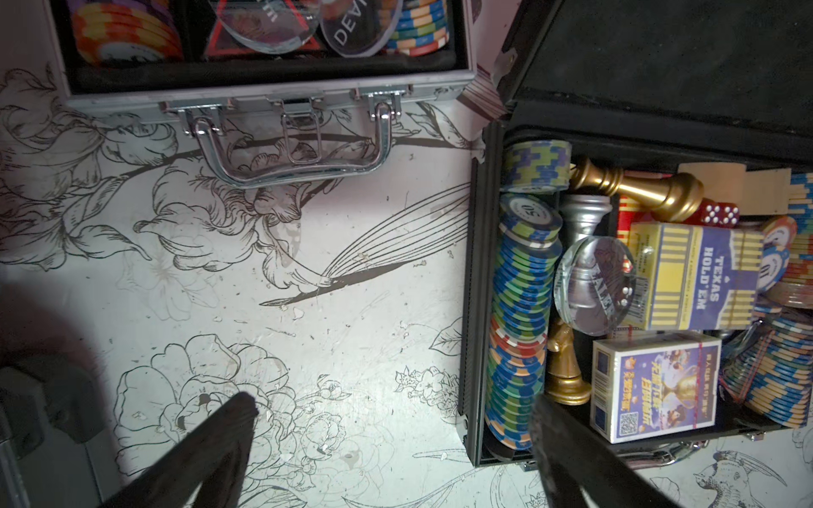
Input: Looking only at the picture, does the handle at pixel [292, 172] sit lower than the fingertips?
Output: nope
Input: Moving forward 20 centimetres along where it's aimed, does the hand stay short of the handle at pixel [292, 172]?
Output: nope
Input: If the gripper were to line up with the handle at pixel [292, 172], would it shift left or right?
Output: left
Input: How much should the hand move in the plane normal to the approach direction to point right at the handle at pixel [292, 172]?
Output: left 6.0 centimetres, up 5.0 centimetres
